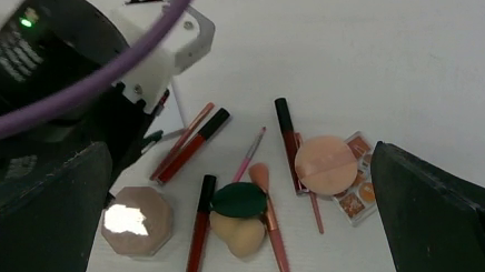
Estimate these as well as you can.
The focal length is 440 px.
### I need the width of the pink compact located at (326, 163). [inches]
2.3 in

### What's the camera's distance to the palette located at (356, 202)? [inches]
16.3 in

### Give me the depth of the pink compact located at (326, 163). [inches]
16.5 in

